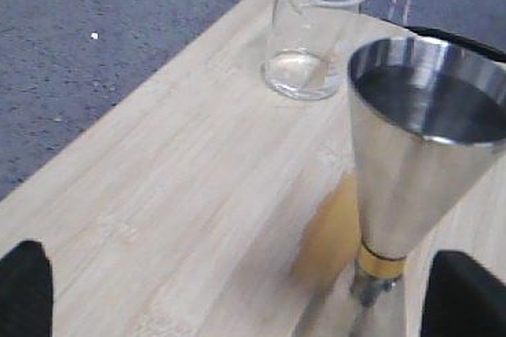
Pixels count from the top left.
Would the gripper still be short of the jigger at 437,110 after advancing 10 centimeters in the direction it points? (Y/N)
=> N
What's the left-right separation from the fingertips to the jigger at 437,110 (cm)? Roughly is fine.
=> right 6 centimeters
